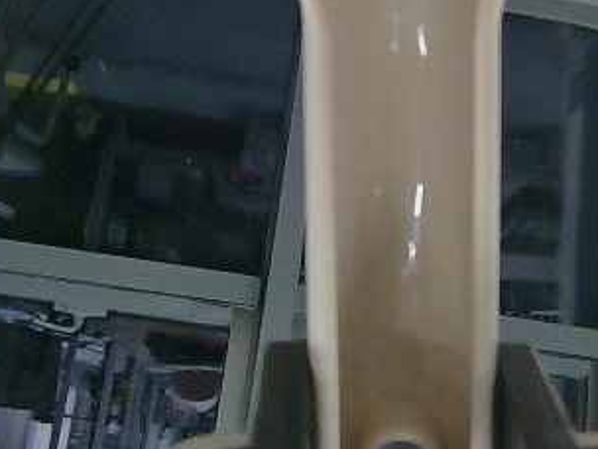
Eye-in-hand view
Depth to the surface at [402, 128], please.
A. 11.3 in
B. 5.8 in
B
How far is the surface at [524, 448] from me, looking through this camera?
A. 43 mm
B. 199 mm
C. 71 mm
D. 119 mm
D
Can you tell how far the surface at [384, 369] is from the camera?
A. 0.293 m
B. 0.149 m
B
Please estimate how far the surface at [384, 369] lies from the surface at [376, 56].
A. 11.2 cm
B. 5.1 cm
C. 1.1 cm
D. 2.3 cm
B
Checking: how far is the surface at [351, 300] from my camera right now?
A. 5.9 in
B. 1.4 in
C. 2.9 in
A
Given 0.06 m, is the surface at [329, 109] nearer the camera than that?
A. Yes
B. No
B
